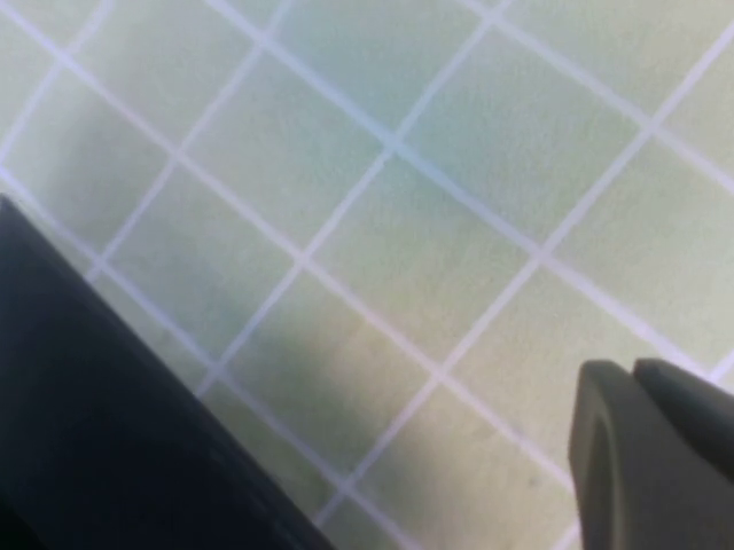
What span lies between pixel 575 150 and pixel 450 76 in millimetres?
37

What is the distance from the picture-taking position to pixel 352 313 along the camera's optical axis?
0.603 feet

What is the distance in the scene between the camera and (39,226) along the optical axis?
8.21 inches

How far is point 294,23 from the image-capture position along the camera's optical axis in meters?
0.191

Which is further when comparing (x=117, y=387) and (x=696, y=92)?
(x=696, y=92)

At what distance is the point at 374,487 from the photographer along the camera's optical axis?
0.181m

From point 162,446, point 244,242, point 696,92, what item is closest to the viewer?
point 162,446

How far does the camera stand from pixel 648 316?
0.166m

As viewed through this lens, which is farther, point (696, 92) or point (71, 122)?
point (71, 122)

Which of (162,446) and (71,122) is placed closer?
(162,446)

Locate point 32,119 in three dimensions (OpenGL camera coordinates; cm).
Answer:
(-9.9, 5.1, -21.0)

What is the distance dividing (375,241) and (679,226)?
0.241 ft

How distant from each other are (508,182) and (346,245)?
4.5 cm

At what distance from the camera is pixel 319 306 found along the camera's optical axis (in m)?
0.186

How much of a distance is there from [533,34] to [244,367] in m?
0.114

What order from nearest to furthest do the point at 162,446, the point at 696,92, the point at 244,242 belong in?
the point at 162,446 → the point at 696,92 → the point at 244,242

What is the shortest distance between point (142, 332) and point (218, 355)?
2.4 centimetres

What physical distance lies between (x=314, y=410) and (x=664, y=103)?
0.116m

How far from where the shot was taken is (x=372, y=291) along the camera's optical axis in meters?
0.183

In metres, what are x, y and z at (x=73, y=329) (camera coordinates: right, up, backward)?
(-0.060, -0.008, -0.144)

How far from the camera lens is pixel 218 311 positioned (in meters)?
0.193

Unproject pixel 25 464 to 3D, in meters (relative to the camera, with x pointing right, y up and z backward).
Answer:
(-0.076, -0.039, -0.158)

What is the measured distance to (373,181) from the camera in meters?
0.184
